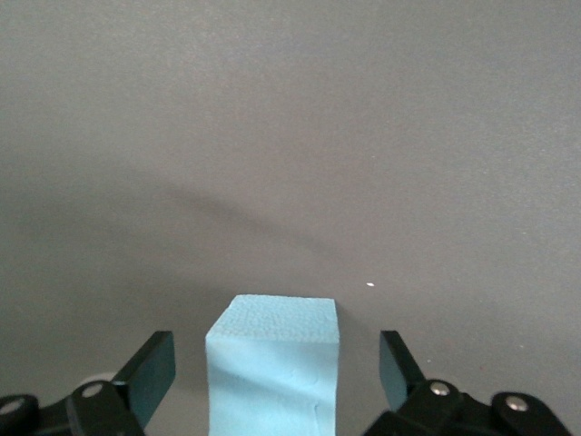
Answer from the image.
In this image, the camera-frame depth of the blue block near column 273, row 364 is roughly 15.2 cm.
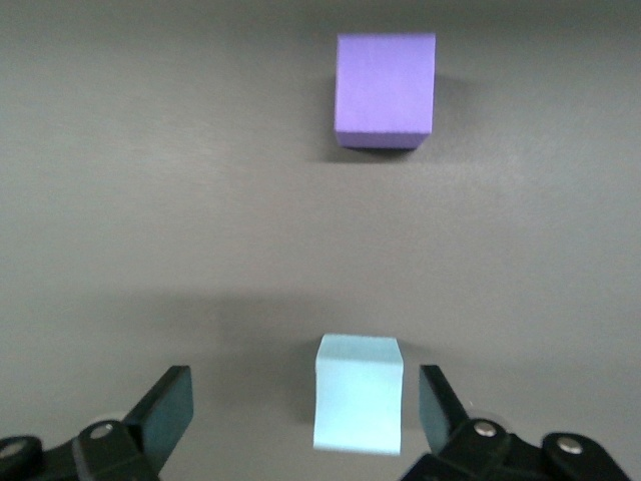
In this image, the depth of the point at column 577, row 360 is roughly 30.1 cm.
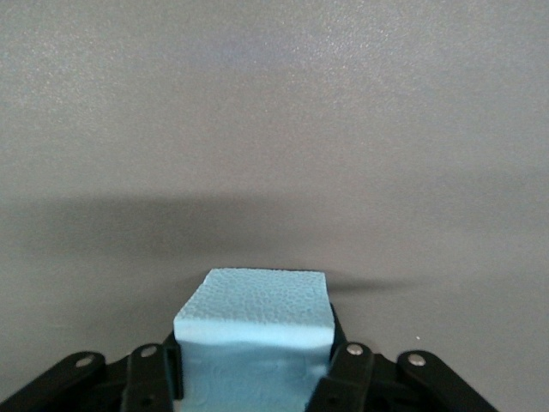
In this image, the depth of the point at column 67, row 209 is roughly 16.8 cm.
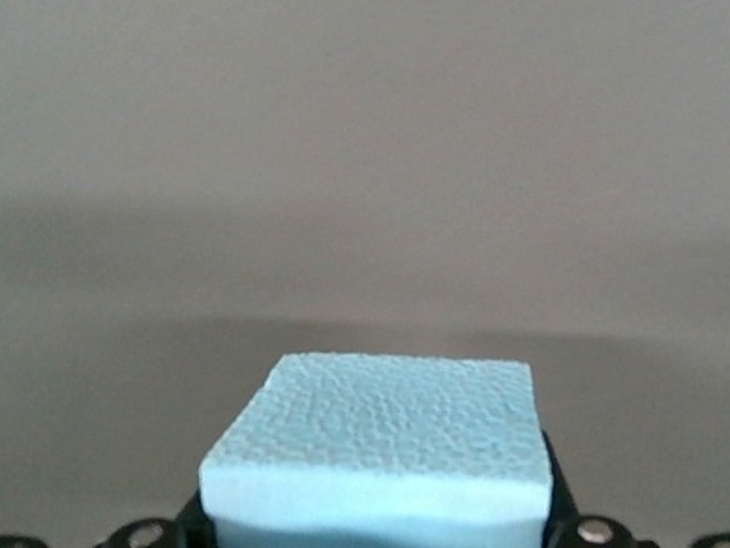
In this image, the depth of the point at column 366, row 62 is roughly 24.2 cm.
